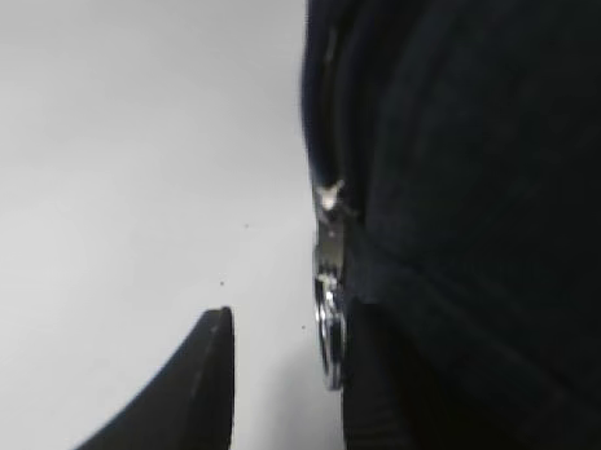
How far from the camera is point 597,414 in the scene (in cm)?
7.8

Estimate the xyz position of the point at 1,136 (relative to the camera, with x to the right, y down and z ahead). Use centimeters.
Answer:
(-10.2, -3.0, 21.8)

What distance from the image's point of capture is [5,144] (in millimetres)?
216

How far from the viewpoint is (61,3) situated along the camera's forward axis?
10.24 inches

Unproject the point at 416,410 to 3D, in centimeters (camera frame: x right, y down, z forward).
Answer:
(1.5, 2.4, 8.3)

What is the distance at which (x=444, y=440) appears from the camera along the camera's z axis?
7.7 cm

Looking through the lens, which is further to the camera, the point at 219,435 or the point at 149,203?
the point at 149,203

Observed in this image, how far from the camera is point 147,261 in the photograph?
0.186 m

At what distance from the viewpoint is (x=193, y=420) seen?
3.18 inches

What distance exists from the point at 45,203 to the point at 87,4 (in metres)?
0.103

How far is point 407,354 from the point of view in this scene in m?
0.098

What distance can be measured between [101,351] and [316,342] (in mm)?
58

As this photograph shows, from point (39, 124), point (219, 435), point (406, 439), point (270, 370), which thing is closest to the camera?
point (406, 439)

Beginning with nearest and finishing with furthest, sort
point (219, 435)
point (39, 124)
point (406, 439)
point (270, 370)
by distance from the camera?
point (406, 439) → point (219, 435) → point (270, 370) → point (39, 124)

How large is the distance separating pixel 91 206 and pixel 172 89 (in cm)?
5.6

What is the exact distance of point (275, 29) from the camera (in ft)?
0.809

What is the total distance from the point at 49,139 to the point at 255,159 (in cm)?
7.2

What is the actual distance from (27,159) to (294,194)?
0.297 feet

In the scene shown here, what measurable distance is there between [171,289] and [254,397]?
0.133 ft

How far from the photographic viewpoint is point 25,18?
0.837ft

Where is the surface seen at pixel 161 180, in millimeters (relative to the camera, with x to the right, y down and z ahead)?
(-45, -14, 204)

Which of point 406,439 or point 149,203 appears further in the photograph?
point 149,203
